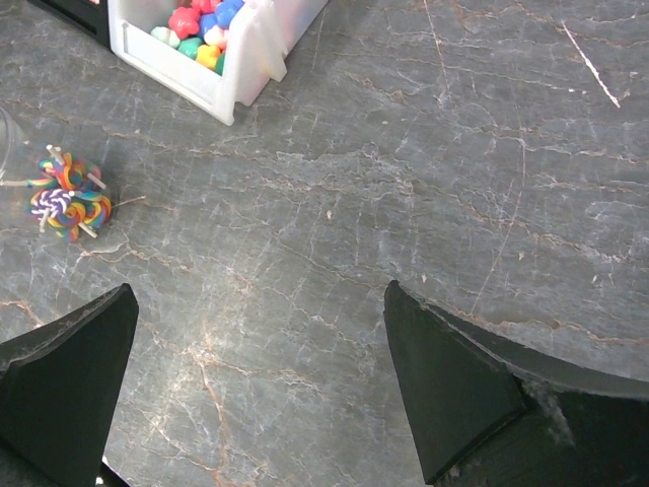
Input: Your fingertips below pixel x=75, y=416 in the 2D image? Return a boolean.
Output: false
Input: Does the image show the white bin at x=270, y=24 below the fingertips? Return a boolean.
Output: false
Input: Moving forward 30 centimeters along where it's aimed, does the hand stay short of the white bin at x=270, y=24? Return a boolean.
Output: false
